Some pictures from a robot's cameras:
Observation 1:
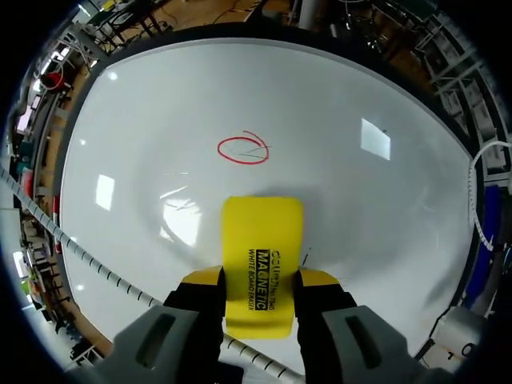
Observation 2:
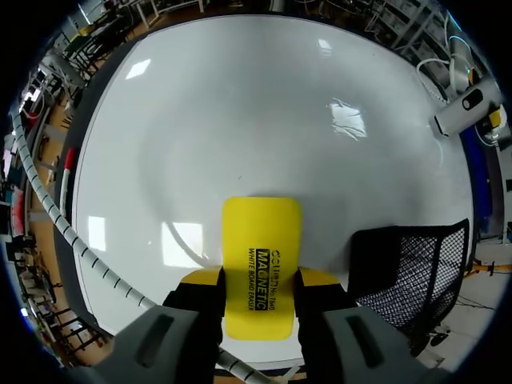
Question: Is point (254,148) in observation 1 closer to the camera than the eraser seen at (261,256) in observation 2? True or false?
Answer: false

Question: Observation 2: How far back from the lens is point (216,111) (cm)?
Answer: around 15.3 centimeters

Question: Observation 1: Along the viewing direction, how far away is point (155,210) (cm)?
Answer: around 14.3 centimeters

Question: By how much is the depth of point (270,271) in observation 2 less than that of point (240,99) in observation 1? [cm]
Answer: 5.0 centimeters

